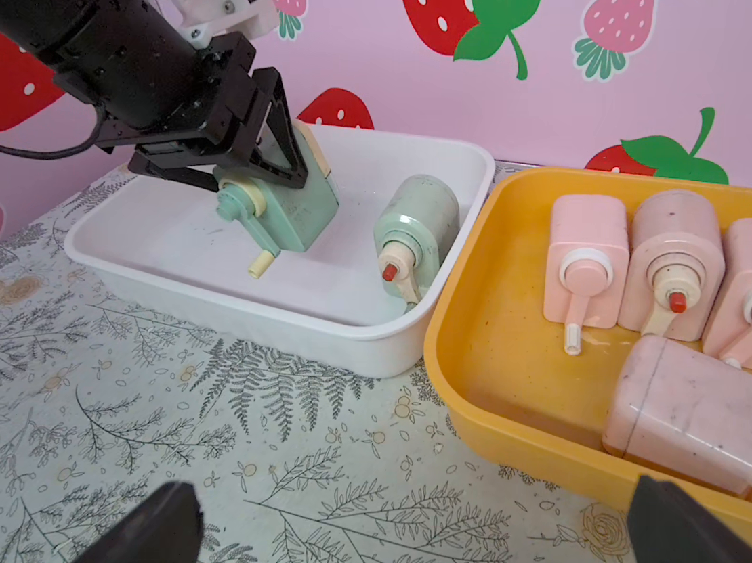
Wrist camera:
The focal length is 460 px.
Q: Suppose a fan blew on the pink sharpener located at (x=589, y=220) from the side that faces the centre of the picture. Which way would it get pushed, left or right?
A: right
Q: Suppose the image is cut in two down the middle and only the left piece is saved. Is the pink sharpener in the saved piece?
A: no
